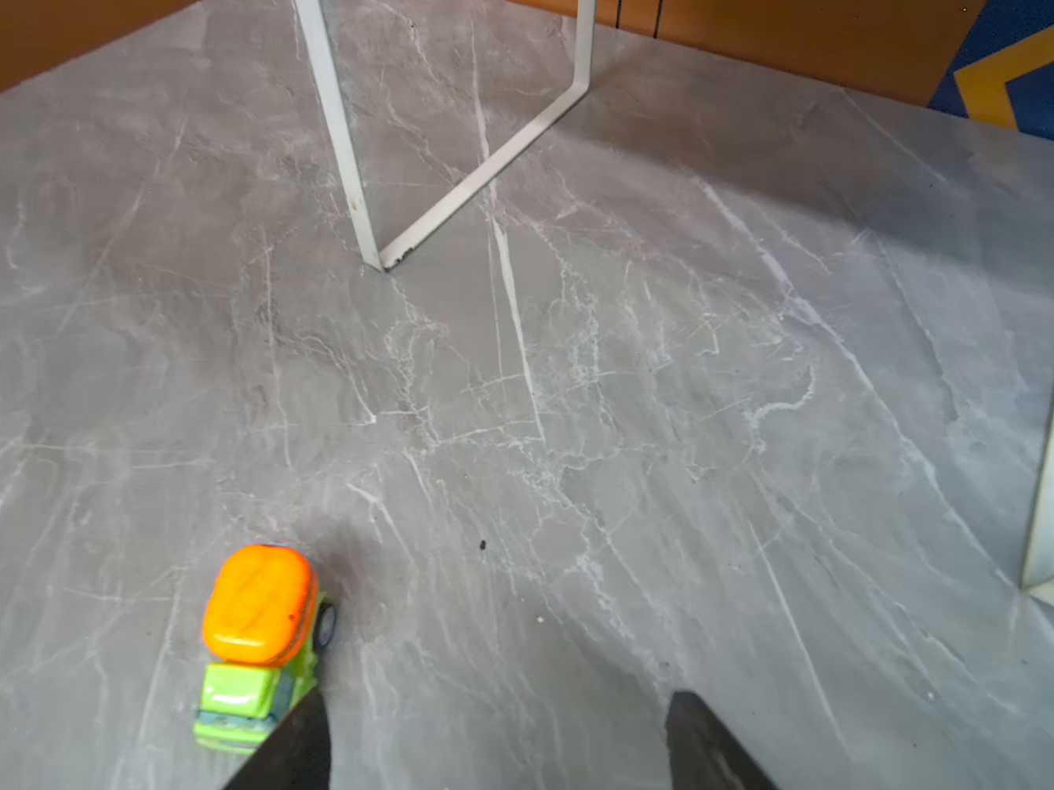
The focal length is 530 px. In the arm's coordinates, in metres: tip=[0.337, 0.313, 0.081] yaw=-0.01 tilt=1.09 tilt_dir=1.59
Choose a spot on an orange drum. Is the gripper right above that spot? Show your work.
Orange drum: at (259, 639)
Spot straight below the gripper: (505, 756)
Offset right in the picture ≈ -0.064 m
Offset up in the picture ≈ 0.023 m
Picture right, in the arm's axes = (cos(yaw), sin(yaw)) = (cos(-0.01), sin(-0.01)) = (1.000, -0.010)
Picture up, in the arm's axes = (-sin(yaw), cos(yaw)) = (0.010, 1.000)
Move = offset right × picture right + offset up × picture up = -0.064 × (1.000, -0.010) + 0.023 × (0.010, 1.000) = (-0.064, 0.024) m
Goal = tip + move = (0.337, 0.313) + (-0.064, 0.024) = (0.273, 0.337) m
Length of the move = √((-0.064)² + 0.024²) = 0.068 m
Lined up (within 0.02 m)? 0.068 ≥ 0.02, so no
